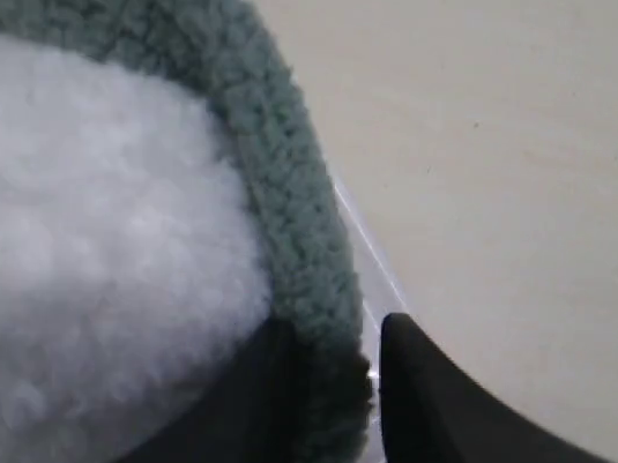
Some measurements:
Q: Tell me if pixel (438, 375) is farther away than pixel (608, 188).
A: No.
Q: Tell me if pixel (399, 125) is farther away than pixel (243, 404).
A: Yes.
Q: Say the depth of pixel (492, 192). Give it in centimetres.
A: About 32.6 cm.
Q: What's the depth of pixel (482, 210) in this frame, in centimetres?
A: About 32.2 cm.
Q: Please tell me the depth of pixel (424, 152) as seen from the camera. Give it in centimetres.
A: About 32.2 cm.
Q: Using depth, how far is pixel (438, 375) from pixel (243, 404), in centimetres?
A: About 3.1 cm.
